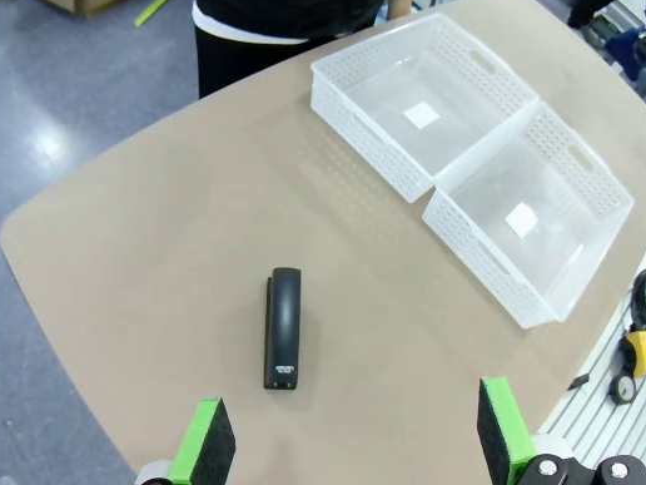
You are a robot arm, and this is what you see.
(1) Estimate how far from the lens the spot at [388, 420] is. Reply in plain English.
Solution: The estimated depth of the spot at [388, 420] from the camera is 17.5 in.
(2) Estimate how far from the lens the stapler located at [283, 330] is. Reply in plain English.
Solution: The estimated depth of the stapler located at [283, 330] from the camera is 16.4 in.
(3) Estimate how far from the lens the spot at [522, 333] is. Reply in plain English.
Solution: The estimated depth of the spot at [522, 333] from the camera is 20.5 in.
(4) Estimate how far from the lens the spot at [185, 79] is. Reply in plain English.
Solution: The estimated depth of the spot at [185, 79] from the camera is 70.2 in.
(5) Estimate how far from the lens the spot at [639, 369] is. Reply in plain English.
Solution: The estimated depth of the spot at [639, 369] from the camera is 25.6 in.
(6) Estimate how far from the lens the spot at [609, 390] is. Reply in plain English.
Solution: The estimated depth of the spot at [609, 390] from the camera is 26.2 in.
